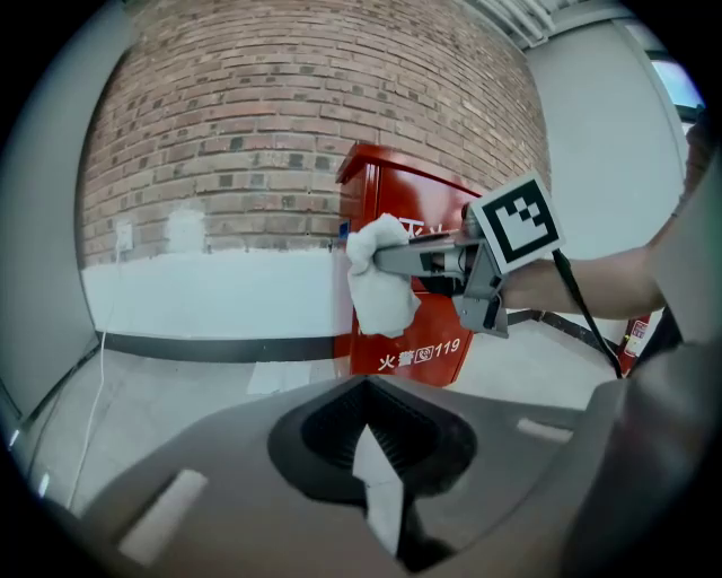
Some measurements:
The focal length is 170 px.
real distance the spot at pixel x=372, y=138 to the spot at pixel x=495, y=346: 38.7 inches
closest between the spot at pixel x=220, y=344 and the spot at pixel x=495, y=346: the spot at pixel x=220, y=344
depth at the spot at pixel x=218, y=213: 14.7 inches
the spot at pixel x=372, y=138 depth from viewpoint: 16.7 inches
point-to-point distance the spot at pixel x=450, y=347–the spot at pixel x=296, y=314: 17.0 inches
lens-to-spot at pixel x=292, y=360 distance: 20.2 inches
